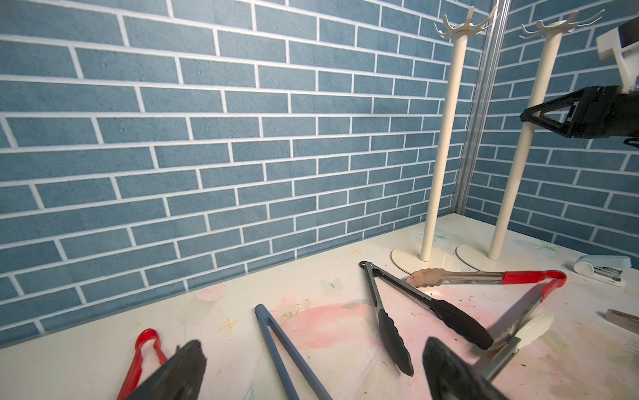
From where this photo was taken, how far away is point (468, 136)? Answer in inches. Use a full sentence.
Point (468, 136) appears at a camera distance of 29.7 inches.
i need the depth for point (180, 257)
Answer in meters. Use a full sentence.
From the lens, point (180, 257) is about 0.434 meters away.
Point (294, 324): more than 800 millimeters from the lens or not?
no
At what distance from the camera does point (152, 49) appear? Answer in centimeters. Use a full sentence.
The distance between the lens and point (152, 49) is 33.3 centimeters.
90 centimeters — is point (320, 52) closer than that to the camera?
yes
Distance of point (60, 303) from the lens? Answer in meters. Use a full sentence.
Relative to the camera, point (60, 303) sits at a depth of 0.366 meters.
